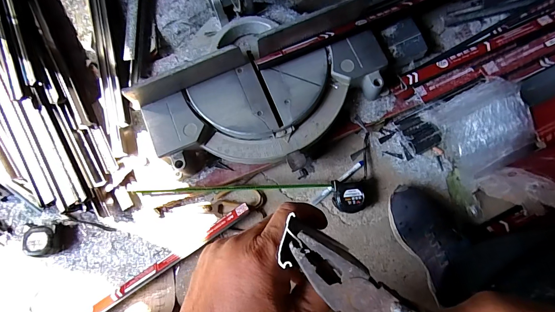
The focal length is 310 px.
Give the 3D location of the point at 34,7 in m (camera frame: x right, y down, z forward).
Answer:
(-0.563, -0.346, 0.711)

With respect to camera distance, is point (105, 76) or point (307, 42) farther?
point (105, 76)

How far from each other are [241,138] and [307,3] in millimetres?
386

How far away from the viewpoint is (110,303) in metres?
0.605

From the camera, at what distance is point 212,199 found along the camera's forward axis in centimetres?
65.8

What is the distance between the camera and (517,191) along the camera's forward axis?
1.624ft

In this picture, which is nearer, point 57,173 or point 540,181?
point 540,181

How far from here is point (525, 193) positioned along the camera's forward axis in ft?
1.606

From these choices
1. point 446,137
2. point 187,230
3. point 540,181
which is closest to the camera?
point 540,181

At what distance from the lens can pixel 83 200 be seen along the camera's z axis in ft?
2.020

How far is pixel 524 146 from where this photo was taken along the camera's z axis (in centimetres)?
58.4

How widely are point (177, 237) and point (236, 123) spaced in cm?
28.3

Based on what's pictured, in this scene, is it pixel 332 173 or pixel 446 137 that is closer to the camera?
pixel 446 137

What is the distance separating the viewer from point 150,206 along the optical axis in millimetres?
648

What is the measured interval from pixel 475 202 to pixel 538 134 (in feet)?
0.523

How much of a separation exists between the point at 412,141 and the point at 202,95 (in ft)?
1.467

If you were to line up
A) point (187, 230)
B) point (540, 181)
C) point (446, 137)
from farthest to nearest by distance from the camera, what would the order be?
point (187, 230), point (446, 137), point (540, 181)

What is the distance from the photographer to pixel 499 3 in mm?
683

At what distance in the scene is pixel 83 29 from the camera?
2.472 ft

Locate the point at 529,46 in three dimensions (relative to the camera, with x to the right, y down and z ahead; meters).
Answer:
(0.522, -0.226, 0.635)

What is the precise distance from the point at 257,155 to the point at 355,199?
0.707 ft

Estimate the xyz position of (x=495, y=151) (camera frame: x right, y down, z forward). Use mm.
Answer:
(396, -8, 558)

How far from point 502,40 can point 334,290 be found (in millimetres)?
688
